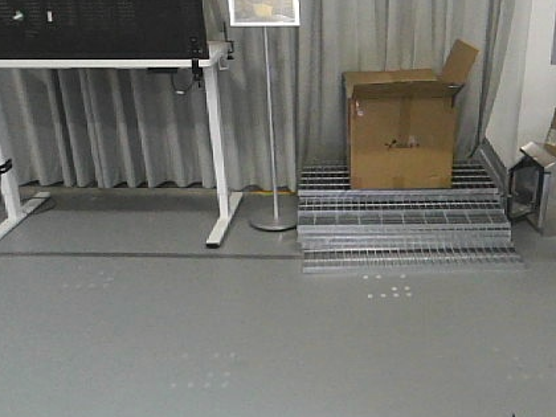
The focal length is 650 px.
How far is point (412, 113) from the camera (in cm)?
302.3
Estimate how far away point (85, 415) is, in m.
2.059
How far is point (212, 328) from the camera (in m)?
2.408
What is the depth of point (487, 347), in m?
2.318
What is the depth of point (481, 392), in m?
2.082
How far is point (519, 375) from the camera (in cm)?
217.8
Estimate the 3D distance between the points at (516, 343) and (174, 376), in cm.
120.9
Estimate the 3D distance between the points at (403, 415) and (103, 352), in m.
1.092
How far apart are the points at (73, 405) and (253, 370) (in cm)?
57.4
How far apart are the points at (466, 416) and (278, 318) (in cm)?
86.9
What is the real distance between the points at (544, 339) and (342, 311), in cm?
74.8
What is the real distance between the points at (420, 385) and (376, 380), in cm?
16.9
